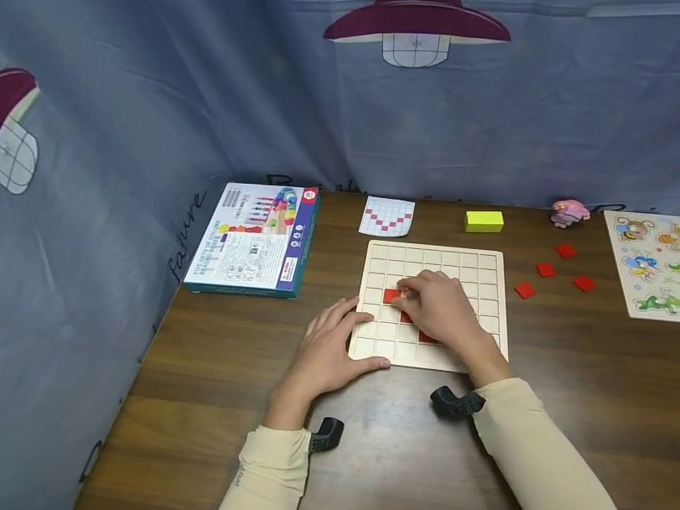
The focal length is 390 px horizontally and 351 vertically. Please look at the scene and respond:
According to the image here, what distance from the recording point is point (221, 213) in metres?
0.694

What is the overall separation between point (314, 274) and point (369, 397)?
22.9cm

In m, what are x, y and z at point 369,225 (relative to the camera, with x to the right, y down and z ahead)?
(0.053, -0.057, 0.693)

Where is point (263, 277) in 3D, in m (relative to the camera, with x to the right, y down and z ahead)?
(-0.115, 0.038, 0.613)

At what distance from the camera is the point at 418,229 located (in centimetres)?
67.8

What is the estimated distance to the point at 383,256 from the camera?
65.1cm

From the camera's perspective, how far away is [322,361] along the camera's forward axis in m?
0.513

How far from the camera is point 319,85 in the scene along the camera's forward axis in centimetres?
52.0

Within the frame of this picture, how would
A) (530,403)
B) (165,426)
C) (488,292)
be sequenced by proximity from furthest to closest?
(488,292) → (165,426) → (530,403)

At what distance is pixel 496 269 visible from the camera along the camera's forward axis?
61.9 centimetres

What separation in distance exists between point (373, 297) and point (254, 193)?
0.298 meters

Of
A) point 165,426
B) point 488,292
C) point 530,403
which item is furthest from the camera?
point 488,292

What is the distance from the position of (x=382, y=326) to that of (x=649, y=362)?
381mm

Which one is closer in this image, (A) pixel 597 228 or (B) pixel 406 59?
(B) pixel 406 59

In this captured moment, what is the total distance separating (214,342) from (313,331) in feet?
0.487

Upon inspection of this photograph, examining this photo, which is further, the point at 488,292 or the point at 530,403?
the point at 488,292

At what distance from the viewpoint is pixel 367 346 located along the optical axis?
574mm

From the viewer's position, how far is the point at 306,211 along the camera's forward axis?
68.3cm

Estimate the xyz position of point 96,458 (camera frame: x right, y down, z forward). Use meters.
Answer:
(-0.300, 0.279, 0.530)

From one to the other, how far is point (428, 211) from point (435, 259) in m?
0.116

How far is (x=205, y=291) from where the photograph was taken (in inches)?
25.05

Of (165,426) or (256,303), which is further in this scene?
(256,303)

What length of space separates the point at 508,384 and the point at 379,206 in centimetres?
40.4
